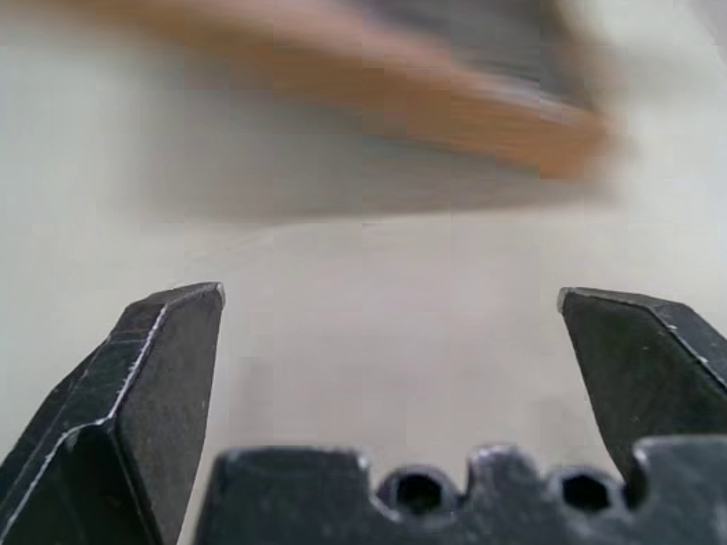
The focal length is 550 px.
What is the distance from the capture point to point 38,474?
52 mm

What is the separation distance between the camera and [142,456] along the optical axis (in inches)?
2.45

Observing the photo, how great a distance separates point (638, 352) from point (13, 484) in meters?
0.079

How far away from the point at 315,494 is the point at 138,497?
0.024m

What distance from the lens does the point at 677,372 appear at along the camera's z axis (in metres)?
0.070

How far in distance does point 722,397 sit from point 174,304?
0.072 metres

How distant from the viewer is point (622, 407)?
8.4 cm

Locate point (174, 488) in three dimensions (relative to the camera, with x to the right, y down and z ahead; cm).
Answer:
(-2.5, 2.9, 7.1)

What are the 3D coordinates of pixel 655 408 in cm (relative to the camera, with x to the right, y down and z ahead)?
(4.0, 1.9, 7.5)

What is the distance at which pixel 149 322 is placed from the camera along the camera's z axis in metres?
0.073

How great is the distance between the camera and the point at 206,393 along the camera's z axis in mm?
91

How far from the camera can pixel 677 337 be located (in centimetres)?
7.0

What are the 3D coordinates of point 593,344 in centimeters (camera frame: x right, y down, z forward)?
(3.9, 1.2, 9.4)

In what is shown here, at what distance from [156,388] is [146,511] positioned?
0.014 m

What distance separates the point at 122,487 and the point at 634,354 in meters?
0.071

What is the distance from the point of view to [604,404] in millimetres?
90

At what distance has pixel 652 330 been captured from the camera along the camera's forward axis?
0.246 ft

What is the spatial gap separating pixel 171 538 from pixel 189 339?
0.092 ft
